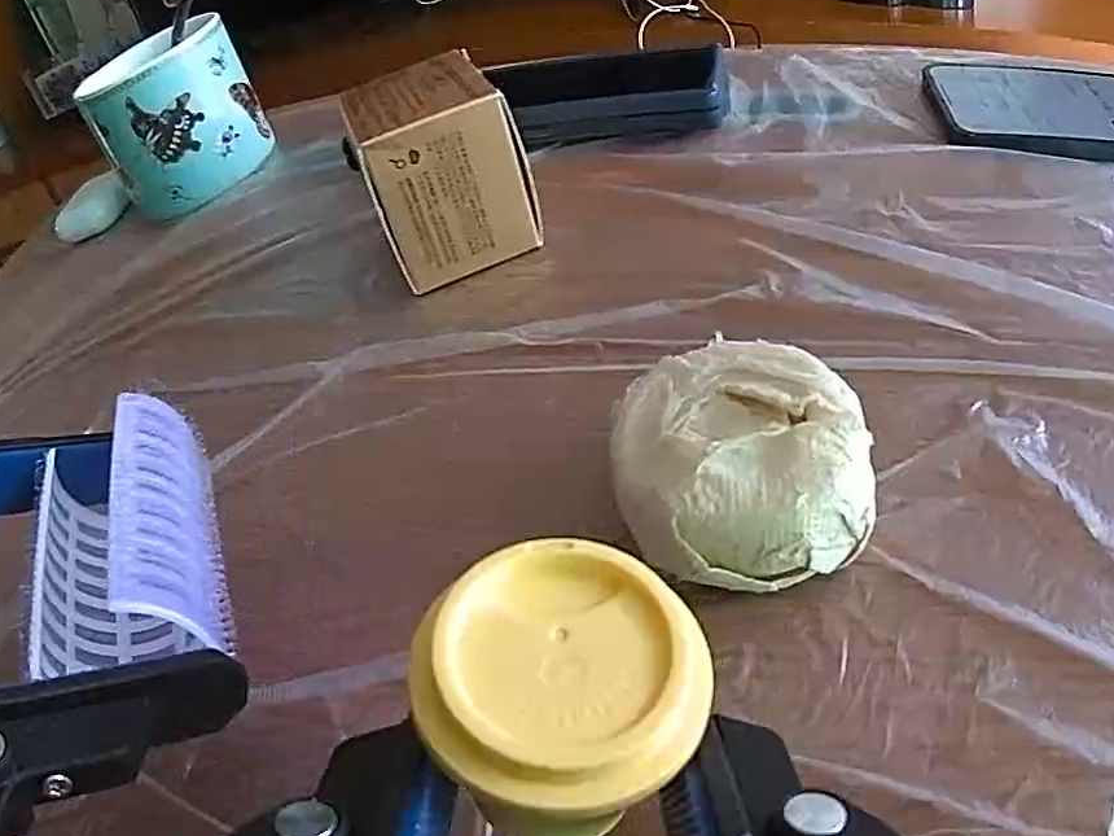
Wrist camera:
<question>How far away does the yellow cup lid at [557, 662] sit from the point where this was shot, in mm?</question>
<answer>90 mm</answer>
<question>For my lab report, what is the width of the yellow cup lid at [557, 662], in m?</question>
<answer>0.035 m</answer>
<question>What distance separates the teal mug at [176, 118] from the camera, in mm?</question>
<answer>312 mm</answer>
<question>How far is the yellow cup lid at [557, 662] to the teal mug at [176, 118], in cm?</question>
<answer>34.1 cm</answer>
